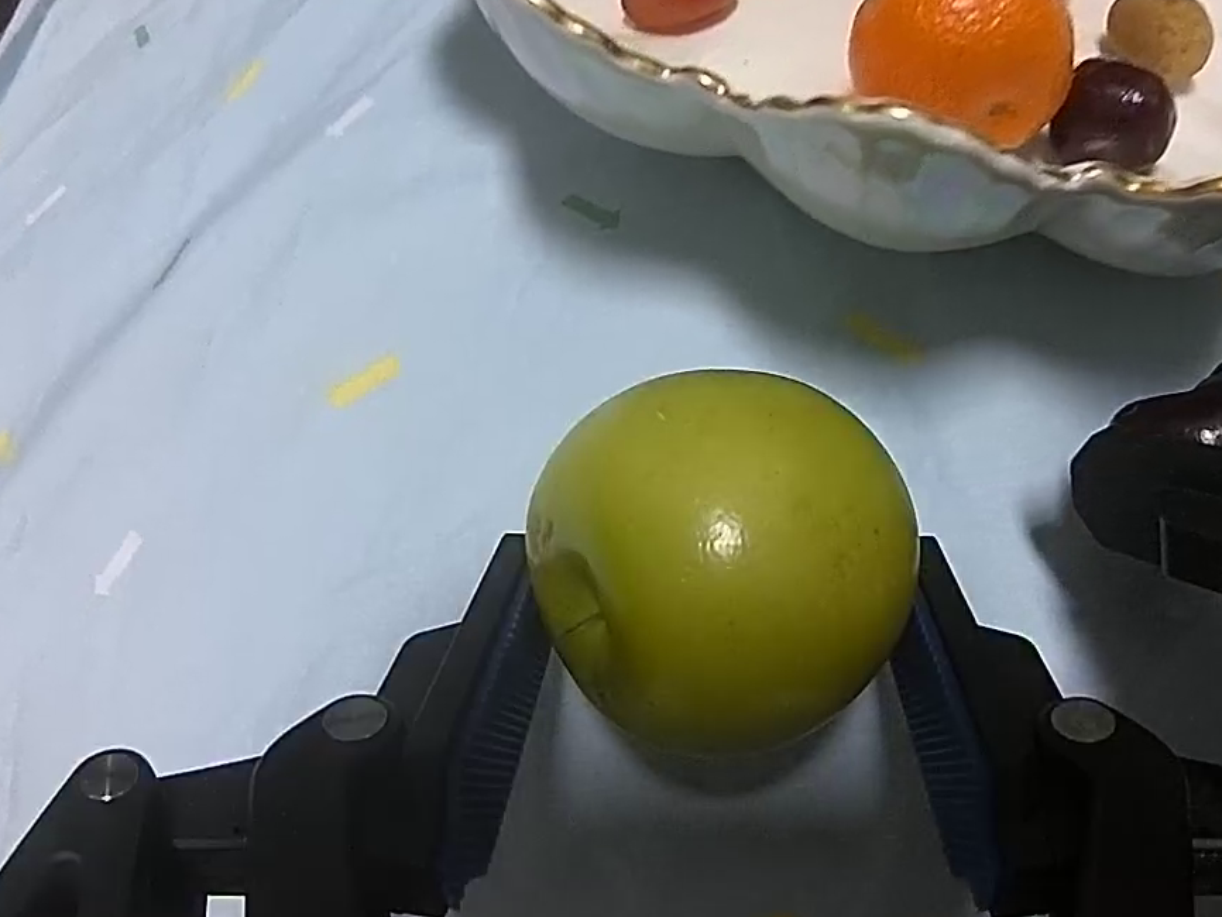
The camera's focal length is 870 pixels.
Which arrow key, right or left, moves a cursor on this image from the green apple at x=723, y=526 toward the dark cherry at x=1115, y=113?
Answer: right
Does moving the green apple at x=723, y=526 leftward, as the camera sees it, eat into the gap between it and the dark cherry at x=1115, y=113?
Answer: no
